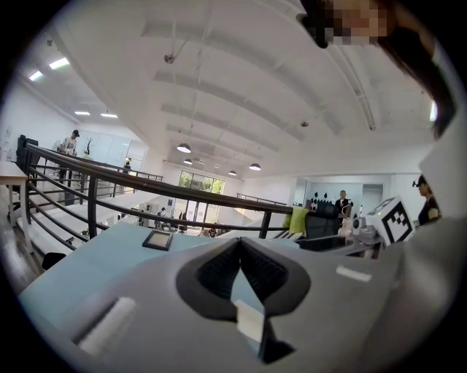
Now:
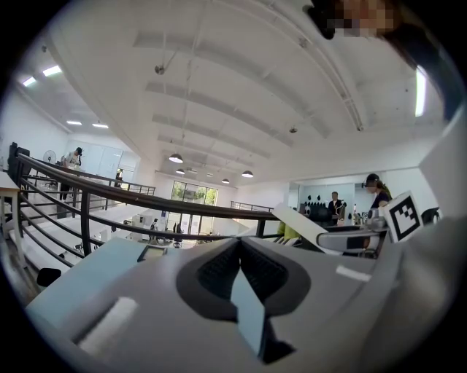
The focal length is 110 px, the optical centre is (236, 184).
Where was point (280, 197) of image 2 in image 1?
[287, 192]
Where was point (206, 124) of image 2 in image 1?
[215, 114]
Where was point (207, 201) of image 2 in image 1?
[213, 192]
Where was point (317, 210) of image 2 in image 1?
[323, 207]
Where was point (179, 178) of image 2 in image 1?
[187, 168]
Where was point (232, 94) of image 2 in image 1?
[243, 84]
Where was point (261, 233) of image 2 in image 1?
[266, 225]
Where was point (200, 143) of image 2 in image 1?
[208, 133]
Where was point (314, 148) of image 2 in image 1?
[325, 145]
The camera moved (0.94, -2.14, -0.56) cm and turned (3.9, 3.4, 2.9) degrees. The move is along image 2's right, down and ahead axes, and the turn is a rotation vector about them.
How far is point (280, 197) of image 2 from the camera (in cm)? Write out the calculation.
Same point in image 1: (287, 192)
Lens distortion: small
Corrected for the turn = (287, 192) rotated by (-3.9, -3.4, -2.9) degrees = (280, 197)
Shift in x = 280 − 280 = 0 px, too small to triangulate
Estimated depth ≈ 459.4 cm
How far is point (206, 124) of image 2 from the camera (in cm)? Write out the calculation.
Same point in image 1: (215, 114)
Lens distortion: too large to triangulate
Estimated depth ≈ 381.4 cm
